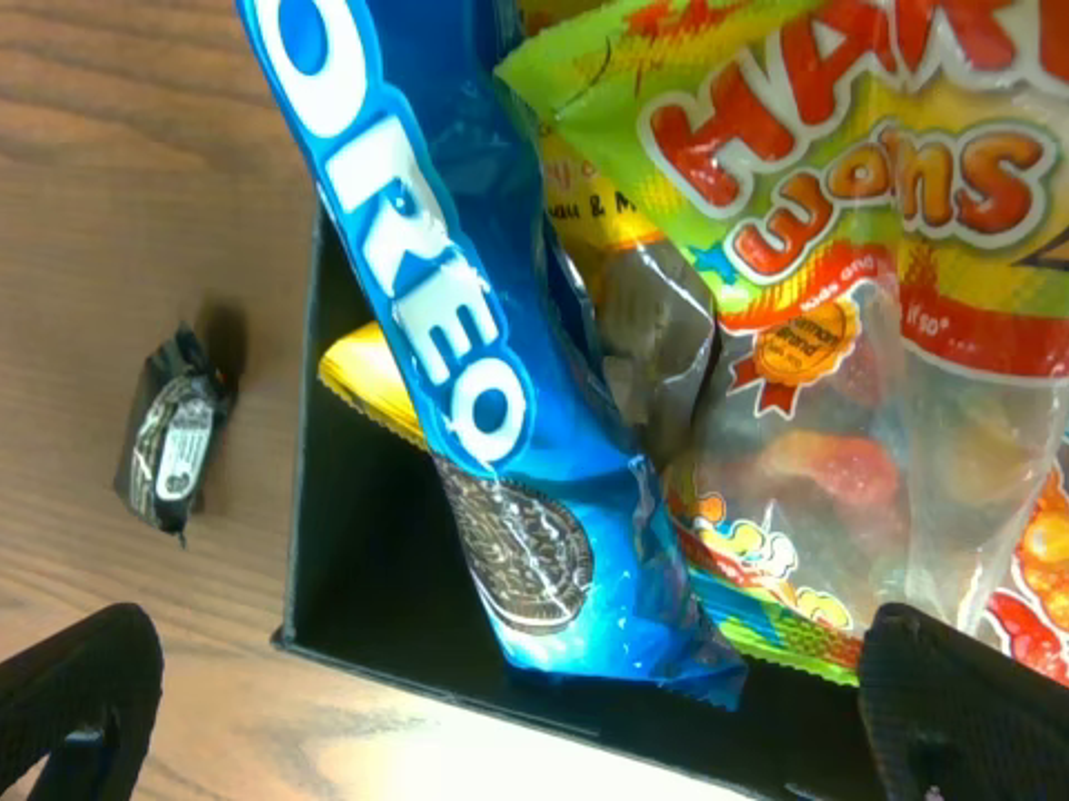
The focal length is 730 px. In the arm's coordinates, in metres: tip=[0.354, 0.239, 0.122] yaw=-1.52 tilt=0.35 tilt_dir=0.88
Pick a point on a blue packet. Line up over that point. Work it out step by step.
Blue packet: pixel (406, 121)
Where the gripper would land: (564, 541)
Offset right in the image ≈ -0.024 m
Offset up in the image ≈ 0.073 m
Image right, in the arm's axes = (cos(yaw), sin(yaw)) = (cos(-1.52), sin(-1.52)) = (0.051, -0.999)
Image up, in the arm's axes = (-sin(yaw), cos(yaw)) = (0.999, 0.051)
Move = offset right × image right + offset up × image up = -0.024 × (0.051, -0.999) + 0.073 × (0.999, 0.051) = (0.072, 0.028) m
Goal = tip + move = (0.354, 0.239) + (0.072, 0.028) = (0.426, 0.267) m
Length of the move = √(0.072² + 0.028²) = 0.077 m
Lined up before moving (within 0.02 m)? 0.077 ≥ 0.02, so no
